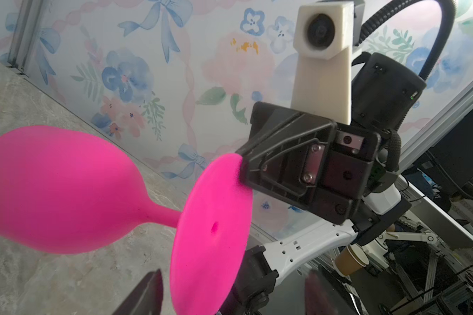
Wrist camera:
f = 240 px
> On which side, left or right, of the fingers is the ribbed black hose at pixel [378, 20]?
Right.
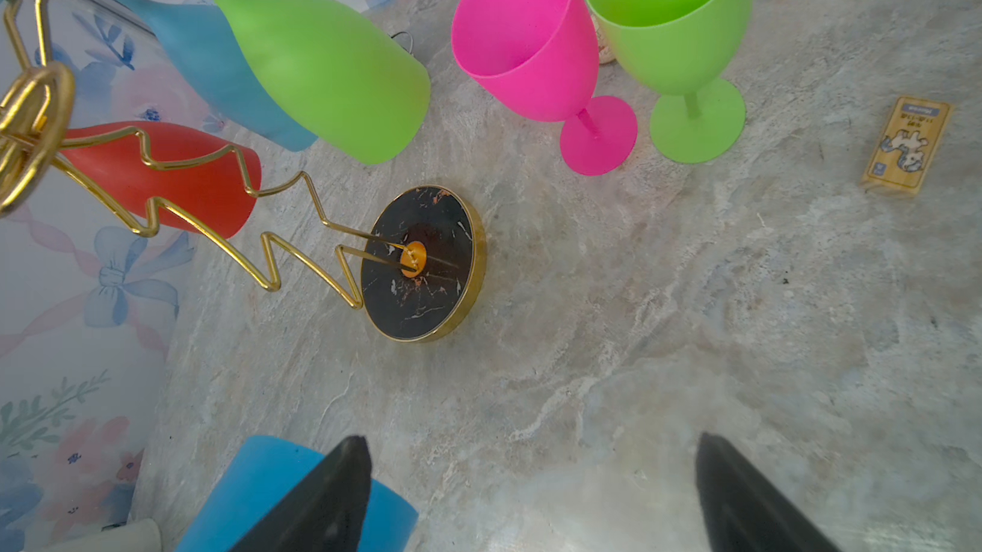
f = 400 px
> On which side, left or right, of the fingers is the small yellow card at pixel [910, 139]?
Right.
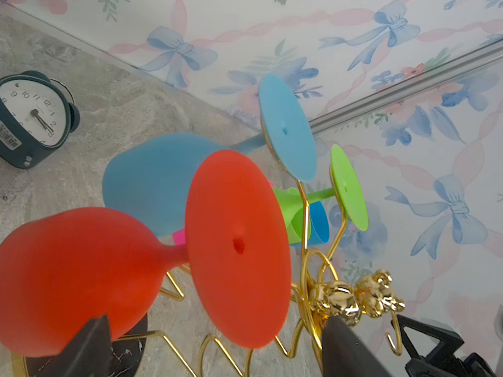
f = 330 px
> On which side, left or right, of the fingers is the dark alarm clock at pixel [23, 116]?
Left.
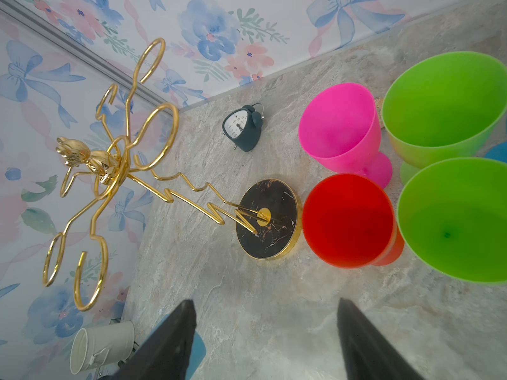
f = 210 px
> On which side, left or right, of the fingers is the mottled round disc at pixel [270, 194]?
Right.
